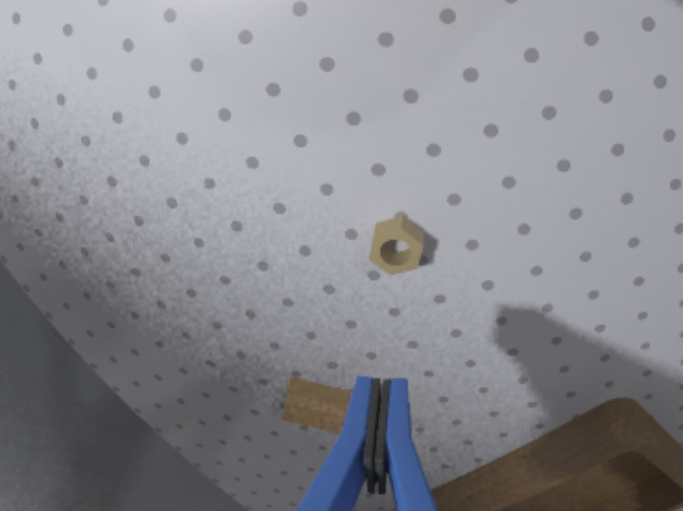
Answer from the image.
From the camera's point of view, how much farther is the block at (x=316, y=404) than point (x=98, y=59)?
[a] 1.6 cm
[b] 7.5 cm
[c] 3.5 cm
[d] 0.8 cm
b
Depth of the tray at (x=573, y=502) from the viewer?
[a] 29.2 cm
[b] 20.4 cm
a
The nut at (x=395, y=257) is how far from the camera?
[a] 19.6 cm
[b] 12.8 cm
a
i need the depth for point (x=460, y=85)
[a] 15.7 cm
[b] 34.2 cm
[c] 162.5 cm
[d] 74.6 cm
a
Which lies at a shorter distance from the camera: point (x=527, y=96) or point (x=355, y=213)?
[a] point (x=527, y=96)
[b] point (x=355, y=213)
a
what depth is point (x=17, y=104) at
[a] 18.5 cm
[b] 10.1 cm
a
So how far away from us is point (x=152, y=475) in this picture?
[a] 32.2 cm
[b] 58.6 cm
b
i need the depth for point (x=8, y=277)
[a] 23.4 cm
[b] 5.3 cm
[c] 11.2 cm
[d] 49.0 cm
d
